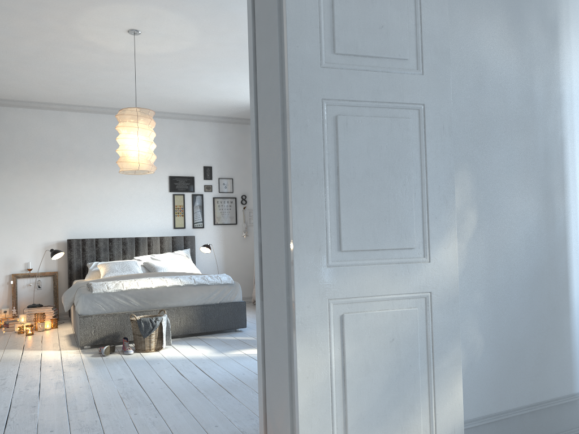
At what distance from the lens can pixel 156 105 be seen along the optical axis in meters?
6.77

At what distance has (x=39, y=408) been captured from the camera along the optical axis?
3047mm

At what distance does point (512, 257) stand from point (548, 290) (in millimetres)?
288

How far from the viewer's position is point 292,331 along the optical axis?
5.93 ft

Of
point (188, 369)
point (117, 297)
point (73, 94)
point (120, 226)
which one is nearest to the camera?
point (188, 369)

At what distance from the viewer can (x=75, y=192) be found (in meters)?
6.68

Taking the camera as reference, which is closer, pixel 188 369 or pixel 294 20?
pixel 294 20

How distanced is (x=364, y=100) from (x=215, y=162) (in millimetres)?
5877

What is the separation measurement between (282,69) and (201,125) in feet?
19.2

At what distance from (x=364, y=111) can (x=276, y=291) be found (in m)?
0.75

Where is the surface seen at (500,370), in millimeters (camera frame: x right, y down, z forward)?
(951, 651, 2263)

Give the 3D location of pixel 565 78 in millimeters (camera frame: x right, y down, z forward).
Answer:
(1386, -741, 2521)

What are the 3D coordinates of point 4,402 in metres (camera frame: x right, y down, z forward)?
(-1.81, 1.11, 3.17)

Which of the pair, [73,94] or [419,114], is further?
[73,94]

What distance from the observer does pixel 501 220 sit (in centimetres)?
230

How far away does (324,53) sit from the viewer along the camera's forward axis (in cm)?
181

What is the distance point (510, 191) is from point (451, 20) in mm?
819

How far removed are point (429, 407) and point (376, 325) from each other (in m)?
0.39

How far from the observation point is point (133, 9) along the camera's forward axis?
395 cm

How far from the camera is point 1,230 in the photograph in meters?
6.29

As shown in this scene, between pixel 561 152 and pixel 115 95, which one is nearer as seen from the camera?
pixel 561 152

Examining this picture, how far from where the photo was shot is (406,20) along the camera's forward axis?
75.0 inches

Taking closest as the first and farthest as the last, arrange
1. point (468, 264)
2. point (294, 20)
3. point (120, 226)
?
point (294, 20)
point (468, 264)
point (120, 226)
